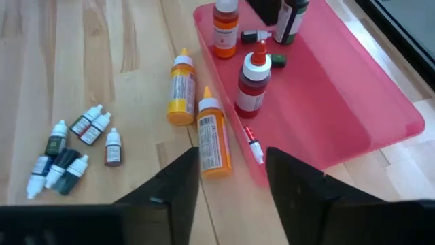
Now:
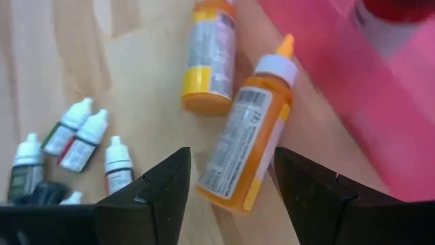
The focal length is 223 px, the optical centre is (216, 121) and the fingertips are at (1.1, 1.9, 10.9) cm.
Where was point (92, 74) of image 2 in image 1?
[104, 92]
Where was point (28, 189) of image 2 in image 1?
[57, 150]
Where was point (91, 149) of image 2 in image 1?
[98, 133]
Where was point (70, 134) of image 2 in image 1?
[87, 123]
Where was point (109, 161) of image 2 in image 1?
[108, 140]
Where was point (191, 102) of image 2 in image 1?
[174, 116]
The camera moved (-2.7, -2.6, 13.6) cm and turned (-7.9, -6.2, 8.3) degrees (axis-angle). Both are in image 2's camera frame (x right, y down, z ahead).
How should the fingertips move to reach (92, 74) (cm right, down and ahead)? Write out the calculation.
Match in image 1: (104, 92)
Lens distortion: small
With the camera's turn undone = (104, 92) rotated by (7.9, 6.2, -8.3) degrees = (126, 77)
Parallax in x = 126 - 92 = 34 px
Pixels from centre = 126 - 216 = -90 px
Depth = (focal length · move right - pixels from centre · move ahead) / parallax = (223 · (-2.7) - (-90) · 13.6) / 34 = (-602.1 - (-1224)) / 34 = 621.9 / 34 = 18.3 cm
Right of the camera ≈ -10.4 cm
Down from the camera ≈ -3.9 cm
From the fingertips = (right, down, depth) - fingertips = (-10.4, -3.9, 18.3) - (1.1, 1.9, 10.9) = (-11.5, -5.8, 7.4) cm
Would closing now pinch that exact spot? no
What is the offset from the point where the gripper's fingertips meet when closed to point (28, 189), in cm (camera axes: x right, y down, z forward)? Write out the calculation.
Match in image 1: (57, 150)
Lens distortion: small
With the camera's turn undone = (57, 150) rotated by (7.9, 6.2, -8.3) degrees = (96, 137)
Parallax in x = 96 - 28 = 68 px
Pixels from centre = 96 - 216 = -120 px
Depth = (focal length · move right - pixels from centre · move ahead) / parallax = (223 · (-2.7) - (-120) · 13.6) / 68 = (-602.1 - (-1632)) / 68 = 1029.9 / 68 = 15.1 cm
Right of the camera ≈ -13.0 cm
Down from the camera ≈ 4.7 cm
From the fingertips = (right, down, depth) - fingertips = (-13.0, 4.7, 15.1) - (1.1, 1.9, 10.9) = (-14.1, 2.8, 4.2) cm
Would closing now pinch that exact spot? no
